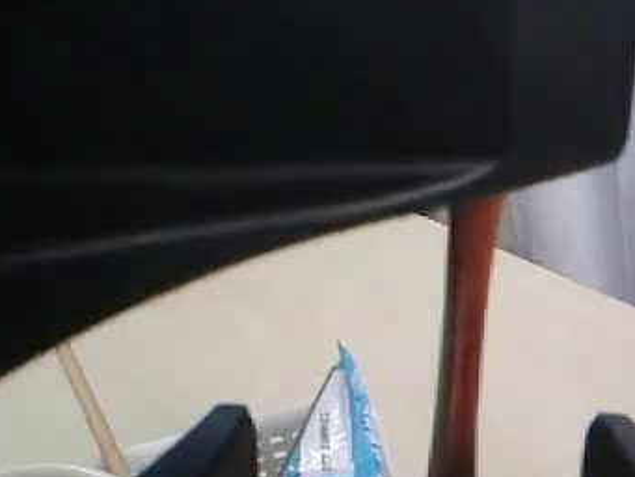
From where the picture was taken, the surface at (488, 82) is about 86 mm away.
From the lens, the surface at (257, 399) is about 580 mm away.
Along the camera's viewing axis, the surface at (451, 192) is 87 mm out.
The camera's distance to the surface at (540, 306) comes out to 601 mm.
From the viewpoint of this photo, the surface at (429, 2) is 82 mm away.
